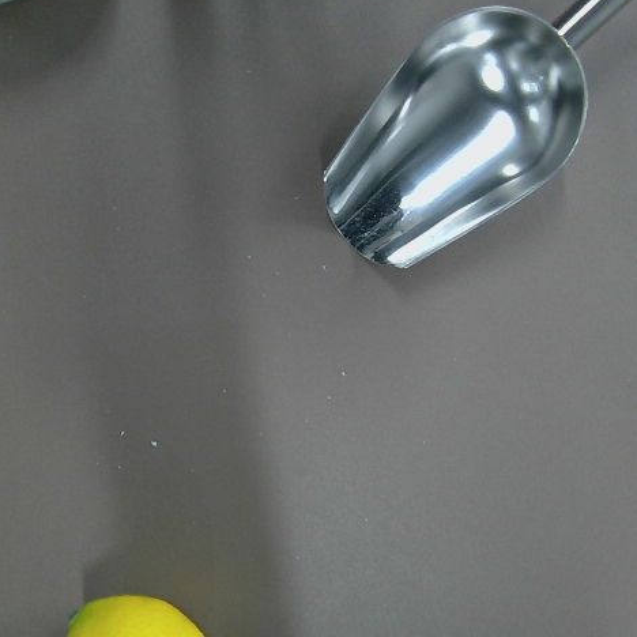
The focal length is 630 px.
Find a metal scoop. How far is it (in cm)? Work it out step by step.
Pixel: (478, 119)
Edges: (418, 46), (559, 167)
Span in pixels = √((559 - 418)² + (167 - 46)²) = 186 px
Real span ≈ 9.7 cm
Distance from the camera = focal length · real span / span in pixels = 630 · 9.7 / 186 = 32.9 cm
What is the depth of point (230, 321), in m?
0.368
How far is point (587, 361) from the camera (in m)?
0.366
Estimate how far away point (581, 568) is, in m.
0.371
